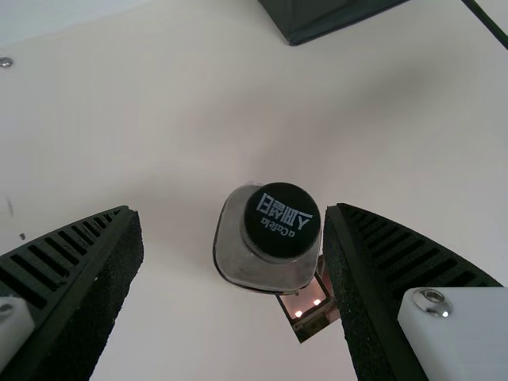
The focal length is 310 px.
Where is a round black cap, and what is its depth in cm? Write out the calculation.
Position in the image: (281, 216)
Edges: (282, 182), (282, 261)
Apparent size = 261 − 182 = 79 px
Real size ≈ 3.8 cm
Depth = focal length × real size ÷ apparent size = 310 × 3.8 ÷ 79 = 14.9 cm
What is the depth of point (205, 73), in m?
0.369
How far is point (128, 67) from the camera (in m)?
0.361
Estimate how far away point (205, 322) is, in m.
0.284
